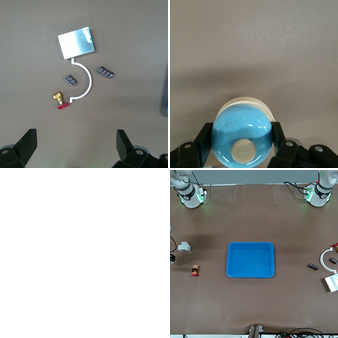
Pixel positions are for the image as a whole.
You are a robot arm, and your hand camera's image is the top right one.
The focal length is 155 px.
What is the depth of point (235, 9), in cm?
21.8
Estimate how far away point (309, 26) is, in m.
0.222
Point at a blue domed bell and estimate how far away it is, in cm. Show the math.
Location: (242, 134)
Edge pixels: (211, 129), (272, 135)
Apparent size = sqrt((272 - 211)^2 + (135 - 129)^2) = 61 px
Physical size: about 5.5 cm
Depth = focal length * physical size / apparent size = 155 * 5.5 / 61 = 14.0 cm
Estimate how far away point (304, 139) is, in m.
0.245
